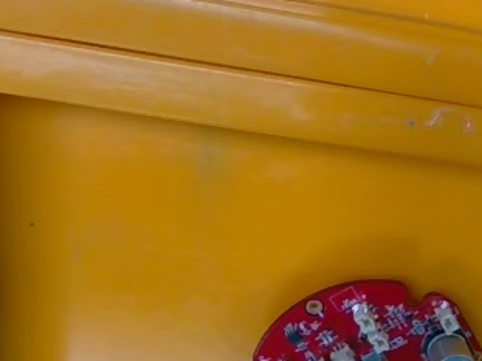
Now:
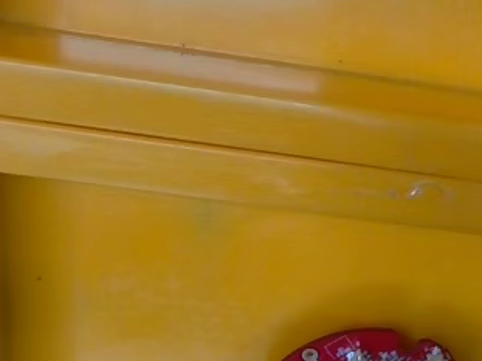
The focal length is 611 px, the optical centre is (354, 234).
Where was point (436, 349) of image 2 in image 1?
[444, 303]
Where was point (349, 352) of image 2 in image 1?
[355, 304]
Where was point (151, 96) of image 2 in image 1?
[157, 10]
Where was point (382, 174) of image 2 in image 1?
[400, 100]
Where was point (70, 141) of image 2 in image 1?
[69, 58]
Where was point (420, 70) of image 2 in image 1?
[435, 9]
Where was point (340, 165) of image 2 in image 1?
[356, 89]
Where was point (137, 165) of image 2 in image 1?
[140, 85]
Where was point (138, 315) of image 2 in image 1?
[135, 264]
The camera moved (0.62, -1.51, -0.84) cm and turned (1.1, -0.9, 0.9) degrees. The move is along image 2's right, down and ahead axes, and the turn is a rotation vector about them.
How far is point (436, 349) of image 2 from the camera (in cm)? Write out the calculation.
Same point in image 1: (444, 303)
Lens distortion: small
Without the rotation = (444, 303) rotated by (-1.1, 0.9, -0.9) degrees = (455, 314)
Shift in y = 314 - 349 = -35 px
Pixels from centre = 314 - 234 = 80 px
Depth = (focal length * move down - pixels from centre * move ahead) / shift = (611 * (-1.51) - 80 * (-0.84)) / (-35) = (-922.61 - (-67.2)) / (-35) = -855.41 / (-35) = 24.4 cm
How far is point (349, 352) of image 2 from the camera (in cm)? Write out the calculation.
Same point in image 1: (355, 304)
Lens distortion: small
Without the rotation = (355, 304) rotated by (-1.1, 0.9, -0.9) degrees = (366, 316)
Shift in y = 316 - 352 = -36 px
Pixels from centre = 316 - 234 = 82 px
Depth = (focal length * move down - pixels from centre * move ahead) / shift = (611 * (-1.51) - 82 * (-0.84)) / (-36) = (-922.61 - (-68.88)) / (-36) = -853.73 / (-36) = 23.7 cm
